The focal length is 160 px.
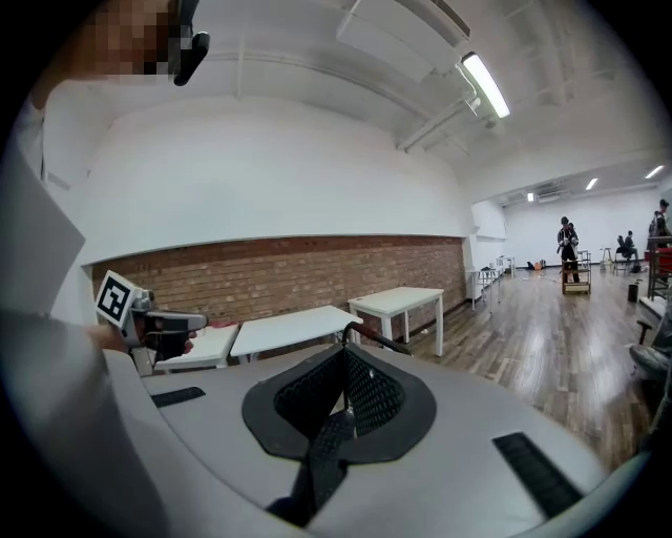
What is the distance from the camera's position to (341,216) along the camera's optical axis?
1471mm

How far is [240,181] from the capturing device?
1.070 metres

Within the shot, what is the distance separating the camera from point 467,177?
2.483 m

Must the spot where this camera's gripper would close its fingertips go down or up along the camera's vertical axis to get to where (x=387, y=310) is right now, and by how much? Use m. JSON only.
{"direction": "down", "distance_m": 0.248}

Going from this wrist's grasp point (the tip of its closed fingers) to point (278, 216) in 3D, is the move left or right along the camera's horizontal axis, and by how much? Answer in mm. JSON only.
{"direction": "left", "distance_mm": 527}

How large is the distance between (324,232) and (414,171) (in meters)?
1.786

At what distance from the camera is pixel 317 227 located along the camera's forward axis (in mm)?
1362

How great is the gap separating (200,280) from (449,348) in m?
2.598

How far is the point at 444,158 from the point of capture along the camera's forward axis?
2.545 metres

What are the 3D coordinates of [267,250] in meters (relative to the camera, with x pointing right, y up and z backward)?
(-0.663, 0.161, -1.290)

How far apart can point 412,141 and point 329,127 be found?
3.930 feet

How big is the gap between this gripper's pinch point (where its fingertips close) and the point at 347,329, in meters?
0.732

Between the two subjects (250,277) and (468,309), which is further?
(468,309)

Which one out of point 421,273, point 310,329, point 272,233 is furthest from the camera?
point 421,273

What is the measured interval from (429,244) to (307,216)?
6.333ft

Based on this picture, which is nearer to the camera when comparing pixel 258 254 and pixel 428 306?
pixel 258 254

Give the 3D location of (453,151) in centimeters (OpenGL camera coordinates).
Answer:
(217.9, 234.2, -235.7)

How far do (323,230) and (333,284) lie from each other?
526 mm

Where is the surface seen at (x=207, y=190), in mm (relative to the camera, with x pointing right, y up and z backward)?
(-1077, 620, -948)

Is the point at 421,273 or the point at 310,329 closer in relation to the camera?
the point at 310,329

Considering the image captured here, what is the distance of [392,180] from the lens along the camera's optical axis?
1812mm

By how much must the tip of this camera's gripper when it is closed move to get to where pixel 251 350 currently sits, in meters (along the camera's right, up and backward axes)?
(-0.466, -0.364, -0.588)

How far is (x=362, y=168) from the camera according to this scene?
1.619 m

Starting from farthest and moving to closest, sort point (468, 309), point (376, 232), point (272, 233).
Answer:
point (468, 309), point (376, 232), point (272, 233)

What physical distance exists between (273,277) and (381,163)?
1834 mm

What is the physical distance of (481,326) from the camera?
1.790 meters

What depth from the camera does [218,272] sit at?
1.102 metres
